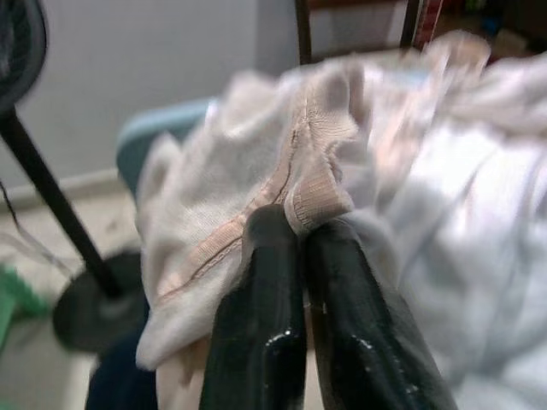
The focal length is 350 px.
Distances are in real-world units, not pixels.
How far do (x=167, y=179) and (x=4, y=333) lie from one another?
0.911 metres

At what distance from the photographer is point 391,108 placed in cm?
19.9

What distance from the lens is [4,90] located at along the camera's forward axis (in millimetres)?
428

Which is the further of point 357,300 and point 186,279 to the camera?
point 186,279

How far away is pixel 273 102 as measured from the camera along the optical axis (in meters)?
0.133

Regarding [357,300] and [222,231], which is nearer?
[357,300]

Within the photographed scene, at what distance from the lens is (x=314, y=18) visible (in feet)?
3.313

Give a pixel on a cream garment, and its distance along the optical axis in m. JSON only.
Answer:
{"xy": [255, 153], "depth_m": 0.131}

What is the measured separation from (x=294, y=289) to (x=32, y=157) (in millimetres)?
713

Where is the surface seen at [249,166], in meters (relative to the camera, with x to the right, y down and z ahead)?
(-0.010, -0.015, 0.132)

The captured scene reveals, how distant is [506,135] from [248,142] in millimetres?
138

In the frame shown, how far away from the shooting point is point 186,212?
137 mm

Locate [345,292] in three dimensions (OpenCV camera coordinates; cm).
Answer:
(1.3, 1.6, 6.3)

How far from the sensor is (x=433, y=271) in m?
0.139

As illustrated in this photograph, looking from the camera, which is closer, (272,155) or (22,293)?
(272,155)

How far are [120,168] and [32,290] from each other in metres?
0.781

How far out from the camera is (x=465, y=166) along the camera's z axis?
0.161m

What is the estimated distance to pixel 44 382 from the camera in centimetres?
82.6
